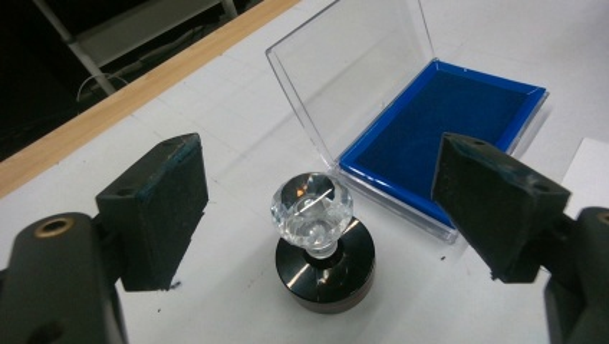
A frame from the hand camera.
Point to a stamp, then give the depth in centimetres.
(321, 237), 12.6 centimeters
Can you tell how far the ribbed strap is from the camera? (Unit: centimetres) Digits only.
Not found.
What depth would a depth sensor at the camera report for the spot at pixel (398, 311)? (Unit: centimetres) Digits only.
16.0
